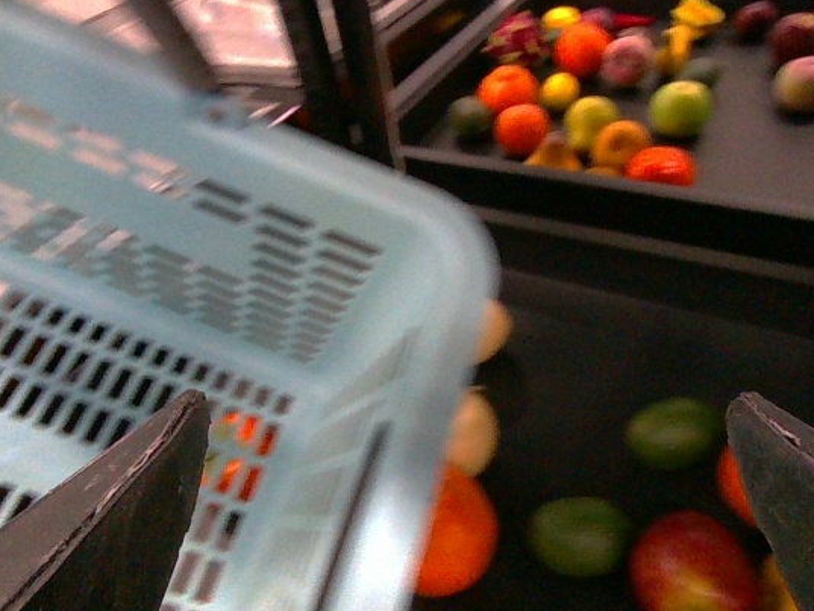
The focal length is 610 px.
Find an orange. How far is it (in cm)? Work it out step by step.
Pixel: (463, 537)
Edge pixels: (448, 595), (476, 480)
Size in pixels = sqrt((476 - 448)^2 + (595 - 480)^2) = 118 px
Actual size: about 8.6 cm
Depth = focal length * actual size / size in pixels = 610 * 8.6 / 118 = 44.5 cm
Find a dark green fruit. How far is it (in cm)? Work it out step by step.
Pixel: (675, 431)
Edge pixels: (674, 397), (674, 469)
Size in pixels = 469 - 397 = 72 px
Actual size: about 6.0 cm
Depth = focal length * actual size / size in pixels = 610 * 6.0 / 72 = 50.8 cm
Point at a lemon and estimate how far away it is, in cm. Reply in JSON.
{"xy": [560, 88], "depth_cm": 105.0}
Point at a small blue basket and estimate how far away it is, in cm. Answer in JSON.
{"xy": [138, 247], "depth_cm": 32.5}
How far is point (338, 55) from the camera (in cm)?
76.0
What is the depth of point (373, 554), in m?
0.19
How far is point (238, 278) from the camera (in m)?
0.32
